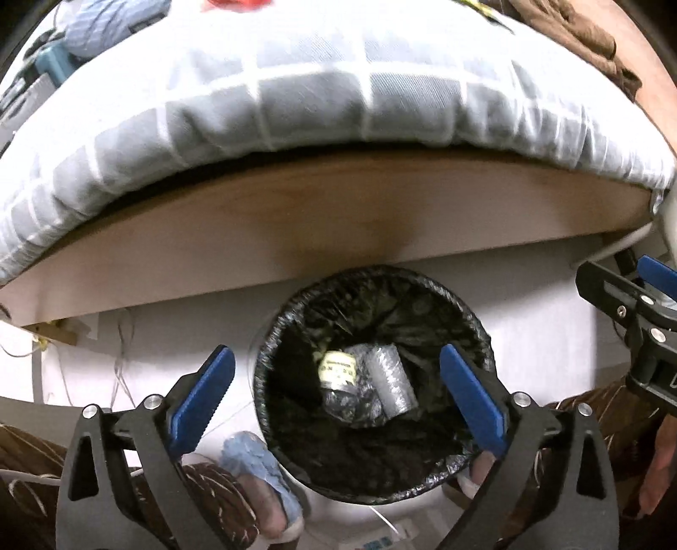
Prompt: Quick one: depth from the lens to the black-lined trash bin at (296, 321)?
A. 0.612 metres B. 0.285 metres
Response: B

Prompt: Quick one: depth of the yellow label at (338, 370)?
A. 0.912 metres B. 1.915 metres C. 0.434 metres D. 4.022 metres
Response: C

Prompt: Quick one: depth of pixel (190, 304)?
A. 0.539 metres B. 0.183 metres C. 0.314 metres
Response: A

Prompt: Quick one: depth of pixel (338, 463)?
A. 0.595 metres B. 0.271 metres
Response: B

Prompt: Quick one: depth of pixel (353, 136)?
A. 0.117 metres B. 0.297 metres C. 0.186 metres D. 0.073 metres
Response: A

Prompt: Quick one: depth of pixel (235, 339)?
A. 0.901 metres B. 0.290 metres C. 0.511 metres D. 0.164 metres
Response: C

